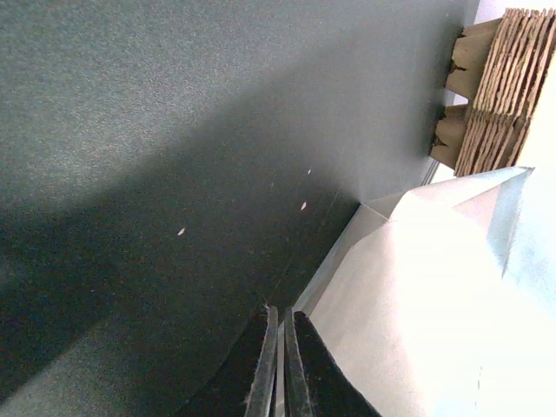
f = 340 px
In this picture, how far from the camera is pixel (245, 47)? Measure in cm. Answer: 9.7cm
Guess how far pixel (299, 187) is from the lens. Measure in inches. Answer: 6.1in
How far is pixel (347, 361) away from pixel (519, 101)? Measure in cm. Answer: 38.8cm
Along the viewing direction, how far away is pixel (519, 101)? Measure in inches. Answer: 15.1in
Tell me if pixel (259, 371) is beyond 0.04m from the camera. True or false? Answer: true
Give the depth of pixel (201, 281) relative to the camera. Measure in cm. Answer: 11.4cm
